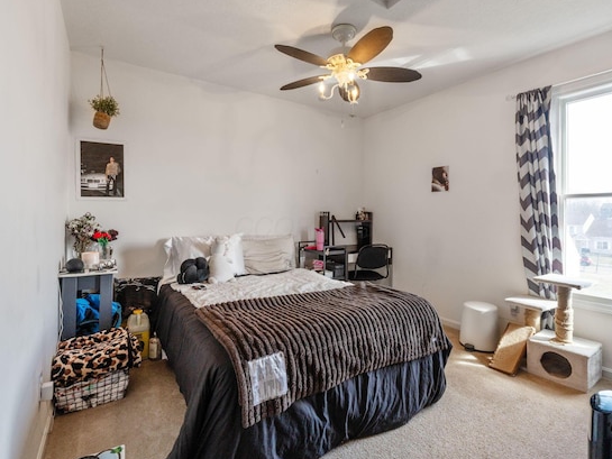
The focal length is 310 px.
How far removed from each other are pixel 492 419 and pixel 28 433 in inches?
99.4

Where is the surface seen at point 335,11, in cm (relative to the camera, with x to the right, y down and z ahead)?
(21, -153, 218)

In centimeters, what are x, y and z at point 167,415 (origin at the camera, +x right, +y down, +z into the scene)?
(-88, 118, 200)

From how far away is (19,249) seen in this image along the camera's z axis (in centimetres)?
126

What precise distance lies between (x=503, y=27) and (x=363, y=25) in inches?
42.7

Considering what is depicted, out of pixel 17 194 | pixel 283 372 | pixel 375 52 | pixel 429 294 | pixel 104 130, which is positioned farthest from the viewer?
pixel 429 294

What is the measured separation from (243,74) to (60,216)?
2.13 m

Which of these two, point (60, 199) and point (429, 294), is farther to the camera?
point (429, 294)

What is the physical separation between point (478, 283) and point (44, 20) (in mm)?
4036

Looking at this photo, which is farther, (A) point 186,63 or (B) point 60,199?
(A) point 186,63

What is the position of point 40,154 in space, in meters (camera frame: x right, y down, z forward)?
(-1.38, -0.39, 1.62)

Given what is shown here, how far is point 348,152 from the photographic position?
4641mm

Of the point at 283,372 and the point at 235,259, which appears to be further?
the point at 235,259

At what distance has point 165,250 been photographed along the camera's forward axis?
3.21 metres

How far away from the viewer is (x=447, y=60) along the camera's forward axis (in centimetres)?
292

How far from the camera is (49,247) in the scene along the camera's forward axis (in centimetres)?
195

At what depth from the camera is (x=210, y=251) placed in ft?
10.4

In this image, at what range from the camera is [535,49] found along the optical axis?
274 centimetres

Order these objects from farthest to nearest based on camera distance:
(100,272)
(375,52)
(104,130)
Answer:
(104,130) > (100,272) > (375,52)

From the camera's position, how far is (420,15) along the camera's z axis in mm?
2238

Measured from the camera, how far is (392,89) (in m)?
3.61

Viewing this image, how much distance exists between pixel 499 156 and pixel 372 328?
7.80ft

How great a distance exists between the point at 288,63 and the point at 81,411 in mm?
3208
